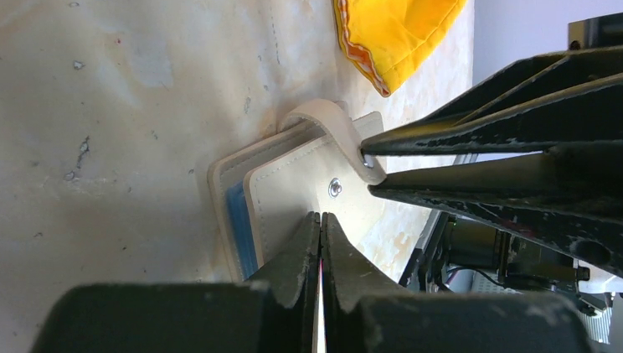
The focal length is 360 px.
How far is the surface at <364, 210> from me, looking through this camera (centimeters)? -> 19.8 cm
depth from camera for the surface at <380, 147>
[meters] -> 0.140 m
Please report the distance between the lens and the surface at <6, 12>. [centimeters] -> 7.3 cm
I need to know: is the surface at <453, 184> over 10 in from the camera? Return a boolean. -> false
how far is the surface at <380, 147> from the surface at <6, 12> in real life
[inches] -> 4.4 in
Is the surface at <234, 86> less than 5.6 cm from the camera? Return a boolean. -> false
